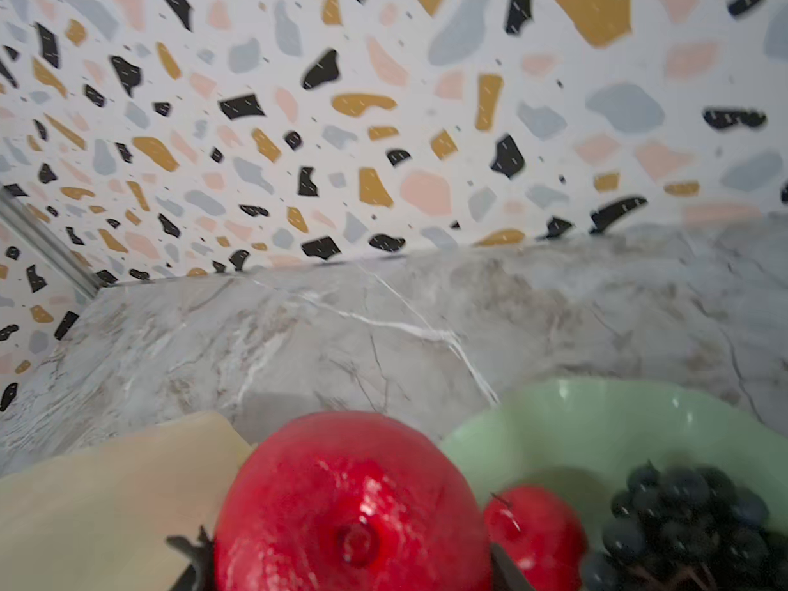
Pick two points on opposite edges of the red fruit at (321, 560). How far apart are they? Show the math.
True size ≈ 4.7 cm
Opposite edges: (215, 560), (489, 560)
Size in pixels = 489 - 215 = 274 px
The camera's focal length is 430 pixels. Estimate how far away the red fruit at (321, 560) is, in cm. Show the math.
Distance from the camera = focal length × true size / size in pixels = 430 × 4.7 / 274 = 7.4 cm
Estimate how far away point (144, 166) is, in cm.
58.2
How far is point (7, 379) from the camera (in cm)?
72.9
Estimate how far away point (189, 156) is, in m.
0.546
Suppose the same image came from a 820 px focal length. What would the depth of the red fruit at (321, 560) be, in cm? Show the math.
Distance from the camera = focal length × true size / size in pixels = 820 × 4.7 / 274 = 14.1 cm
